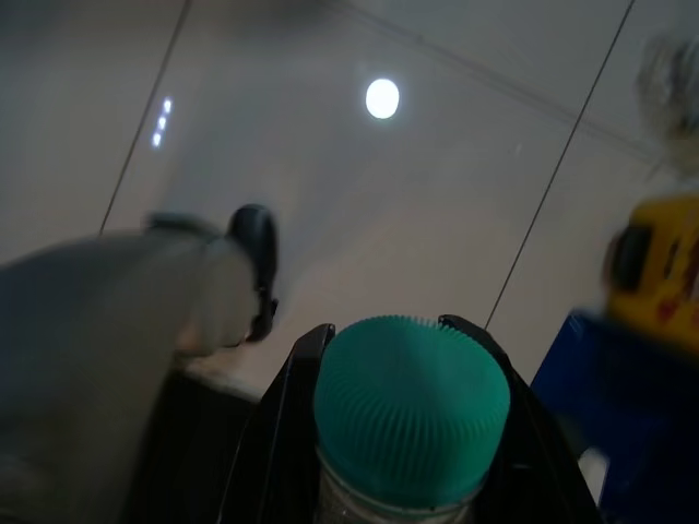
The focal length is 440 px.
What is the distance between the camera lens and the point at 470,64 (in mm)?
608

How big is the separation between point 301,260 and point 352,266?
0.234 feet

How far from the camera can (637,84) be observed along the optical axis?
629mm

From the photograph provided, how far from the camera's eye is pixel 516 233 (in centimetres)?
64.7

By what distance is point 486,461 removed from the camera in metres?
0.064

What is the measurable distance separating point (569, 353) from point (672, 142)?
0.341 meters

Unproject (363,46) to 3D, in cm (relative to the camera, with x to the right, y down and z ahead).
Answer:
(1.8, -28.1, 59.3)

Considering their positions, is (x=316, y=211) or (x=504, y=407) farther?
(x=316, y=211)

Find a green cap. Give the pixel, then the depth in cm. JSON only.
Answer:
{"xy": [411, 411], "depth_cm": 6.2}

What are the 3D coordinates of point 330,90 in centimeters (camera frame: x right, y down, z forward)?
(-2.7, -22.5, 60.1)

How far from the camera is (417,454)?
5.9cm

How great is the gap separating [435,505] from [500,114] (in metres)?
0.643

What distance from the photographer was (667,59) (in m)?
0.623

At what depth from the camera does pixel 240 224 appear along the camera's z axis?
58.9cm

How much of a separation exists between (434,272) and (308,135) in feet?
0.858

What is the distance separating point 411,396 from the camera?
64 mm

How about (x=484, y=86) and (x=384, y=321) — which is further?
(x=484, y=86)
